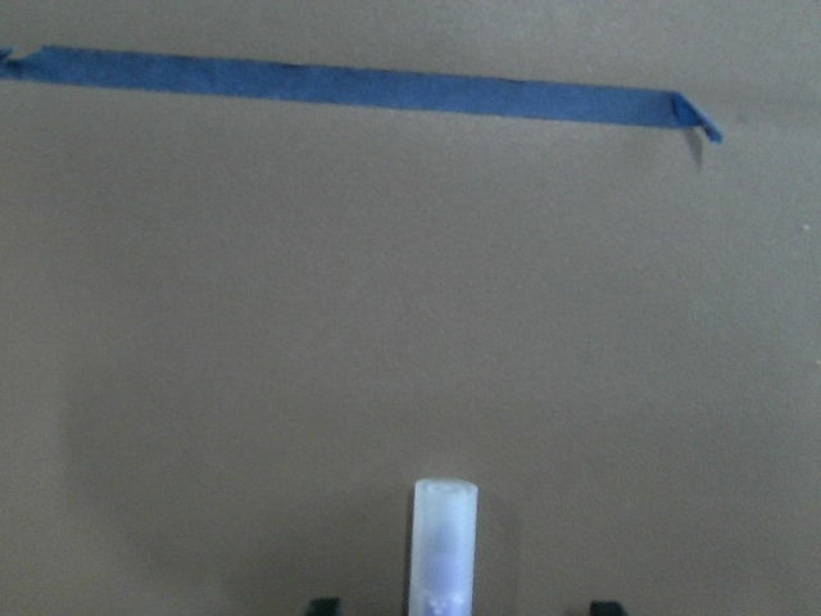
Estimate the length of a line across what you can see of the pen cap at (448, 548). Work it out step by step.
Physical size ≈ 1.7 cm
Opposite edges: (409, 546), (475, 550)
Apparent size = √((475 − 409)² + (550 − 546)²) = 66 px
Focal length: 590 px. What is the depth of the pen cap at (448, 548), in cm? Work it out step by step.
Depth = focal length × physical size / apparent size = 590 × 1.7 / 66 = 15.2 cm
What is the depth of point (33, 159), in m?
0.156
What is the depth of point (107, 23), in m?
0.157
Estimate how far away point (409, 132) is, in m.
0.158
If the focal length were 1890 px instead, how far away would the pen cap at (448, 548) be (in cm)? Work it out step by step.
Depth = focal length × physical size / apparent size = 1890 × 1.7 / 66 = 48.7 cm
